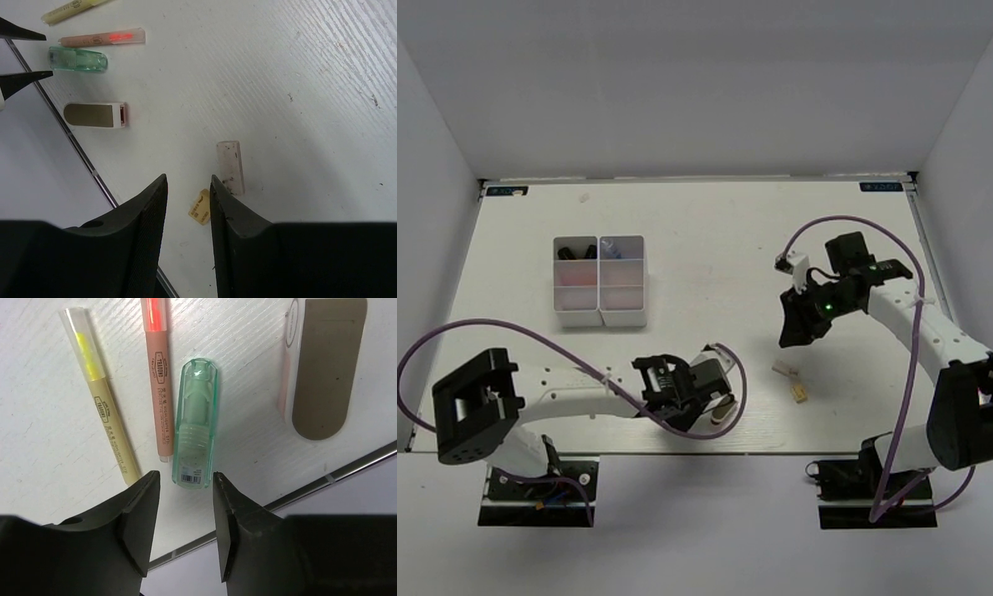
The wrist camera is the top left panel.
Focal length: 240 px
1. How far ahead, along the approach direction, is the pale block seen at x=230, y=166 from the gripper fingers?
The pale block seen at x=230, y=166: 0.056 meters.
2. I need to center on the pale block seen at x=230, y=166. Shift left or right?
I'd say right.
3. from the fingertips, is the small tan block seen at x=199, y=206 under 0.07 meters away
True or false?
false
